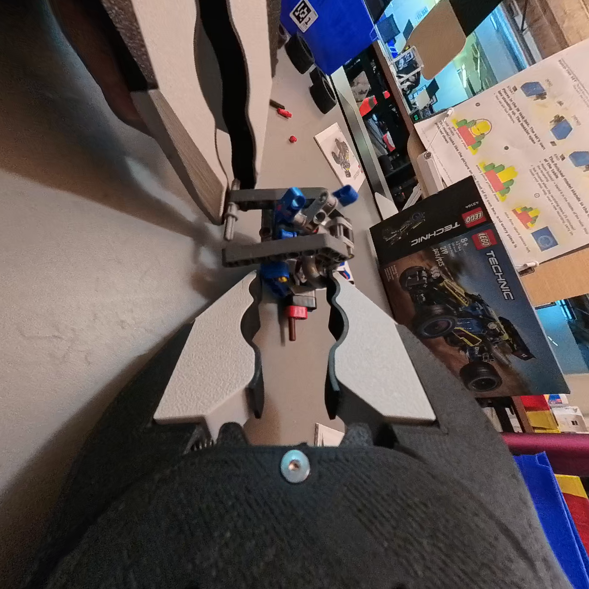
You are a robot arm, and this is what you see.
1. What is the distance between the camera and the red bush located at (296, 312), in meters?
0.167 meters
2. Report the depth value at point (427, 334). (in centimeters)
32.2 centimeters
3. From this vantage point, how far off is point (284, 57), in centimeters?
34.7 centimeters
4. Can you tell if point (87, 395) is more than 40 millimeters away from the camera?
yes
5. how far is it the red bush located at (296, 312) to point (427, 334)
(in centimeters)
23.5 centimeters
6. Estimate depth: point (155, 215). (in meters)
0.127 meters
